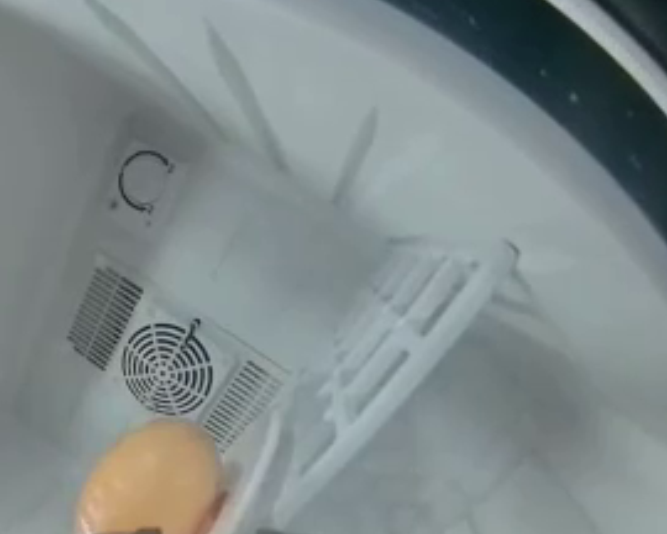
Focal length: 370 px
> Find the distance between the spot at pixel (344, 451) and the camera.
It's about 10.9 centimeters away.
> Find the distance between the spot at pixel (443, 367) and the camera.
It's about 28.1 centimeters away.
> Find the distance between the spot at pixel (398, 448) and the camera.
It's about 28.5 centimeters away.
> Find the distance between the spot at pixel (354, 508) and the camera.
It's about 28.8 centimeters away.
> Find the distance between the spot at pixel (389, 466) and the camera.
It's about 28.6 centimeters away.
